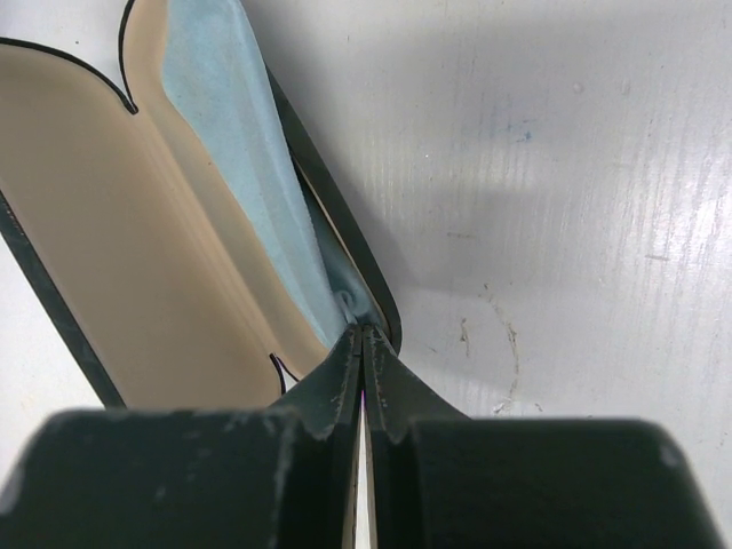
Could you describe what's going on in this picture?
An open case with a beige lining and black edges lies on a scuffed white surface, with a light-blue cloth inside it. The dark jaws of a gripper reach in from the bottom, with their tips close to the end of the cloth.
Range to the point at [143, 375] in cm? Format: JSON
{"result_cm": 14.0}
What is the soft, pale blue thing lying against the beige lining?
A piece of cloth
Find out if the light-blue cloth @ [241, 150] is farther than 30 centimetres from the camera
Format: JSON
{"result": false}
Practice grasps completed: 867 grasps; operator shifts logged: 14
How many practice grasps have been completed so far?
So far, 867 grasps have been completed.
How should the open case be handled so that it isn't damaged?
Gently, without forcing the hinge.
